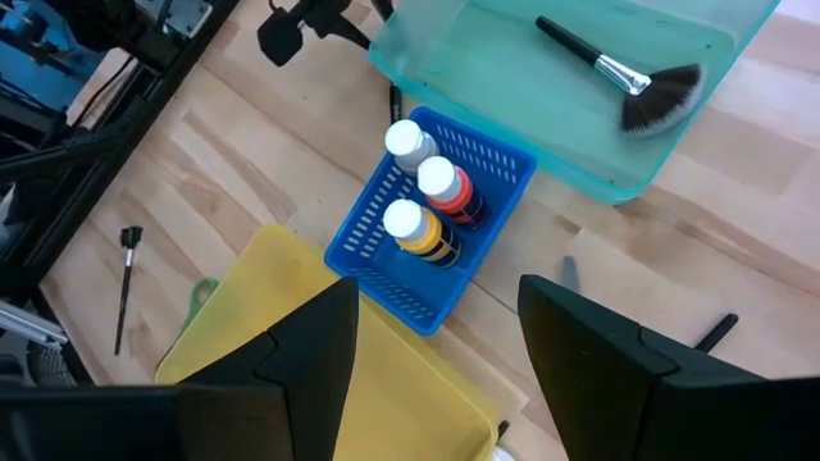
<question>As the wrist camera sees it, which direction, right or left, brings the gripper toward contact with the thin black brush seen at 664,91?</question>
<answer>Right.</answer>
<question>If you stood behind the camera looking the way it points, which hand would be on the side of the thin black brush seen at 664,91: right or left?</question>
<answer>Right.</answer>
